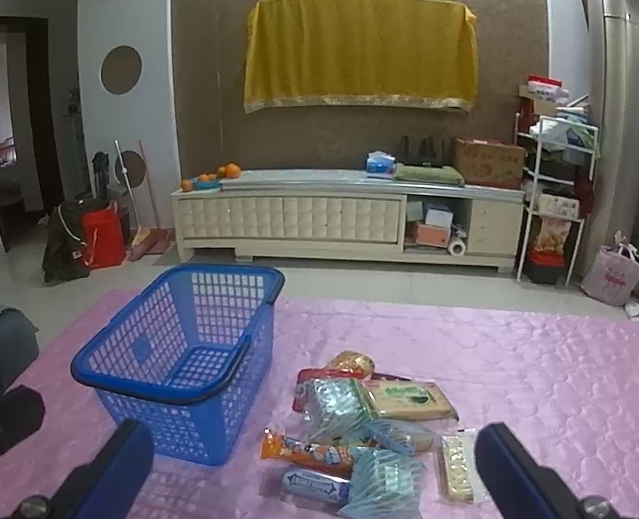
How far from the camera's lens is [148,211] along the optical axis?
2183 mm

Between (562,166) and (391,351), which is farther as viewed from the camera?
(562,166)

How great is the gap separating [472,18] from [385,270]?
1.359m

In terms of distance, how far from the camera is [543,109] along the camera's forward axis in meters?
1.529

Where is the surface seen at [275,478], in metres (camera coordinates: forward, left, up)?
(0.339, 0.044, -0.216)

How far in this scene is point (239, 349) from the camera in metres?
0.346

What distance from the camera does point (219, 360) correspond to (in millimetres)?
520

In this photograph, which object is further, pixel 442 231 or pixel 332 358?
pixel 442 231

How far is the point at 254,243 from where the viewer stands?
1.851 metres

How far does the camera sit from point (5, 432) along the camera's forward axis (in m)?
0.087

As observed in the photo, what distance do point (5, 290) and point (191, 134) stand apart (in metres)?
1.456

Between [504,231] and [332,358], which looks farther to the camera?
[504,231]

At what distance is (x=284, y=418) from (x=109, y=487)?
371mm

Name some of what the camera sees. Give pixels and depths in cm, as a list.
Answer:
- blue gum pack (315, 483): 31.8 cm
- empty blue plastic basket (186, 363): 51.2 cm
- orange wrapped bar (309, 451): 34.3 cm
- worktop (533, 389): 44.7 cm

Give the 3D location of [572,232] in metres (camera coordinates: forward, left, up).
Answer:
(1.590, -1.226, 0.174)

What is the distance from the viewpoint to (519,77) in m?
1.682

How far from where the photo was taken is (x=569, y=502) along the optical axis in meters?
0.060

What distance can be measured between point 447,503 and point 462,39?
6.428ft
